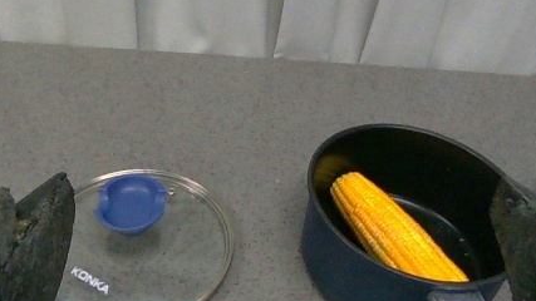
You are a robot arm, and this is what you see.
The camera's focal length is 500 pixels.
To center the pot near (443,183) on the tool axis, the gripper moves 181 millimeters right and 224 millimeters down.
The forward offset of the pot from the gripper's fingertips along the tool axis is 274 millimeters.
